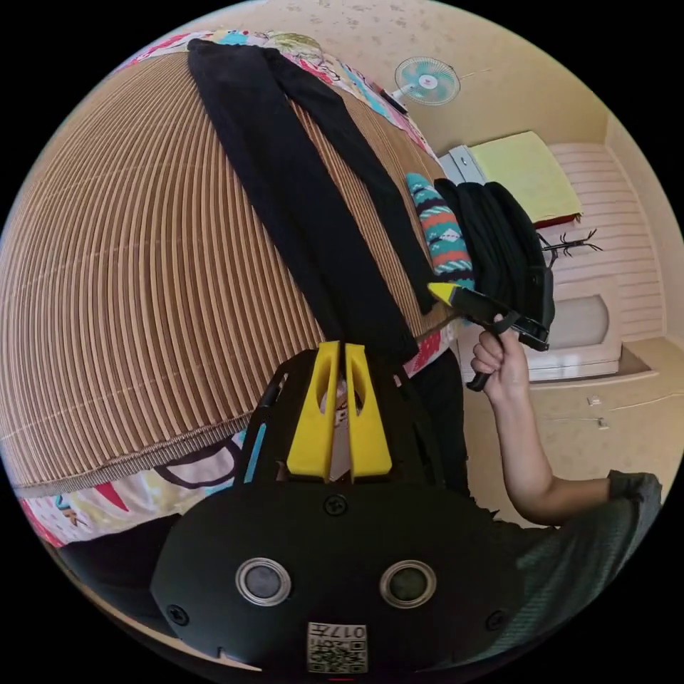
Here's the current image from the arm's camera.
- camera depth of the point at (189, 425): 14.4 centimeters
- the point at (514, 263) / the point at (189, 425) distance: 79.0 centimeters
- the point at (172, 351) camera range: 14.1 centimeters
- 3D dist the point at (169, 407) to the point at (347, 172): 48.0 centimeters
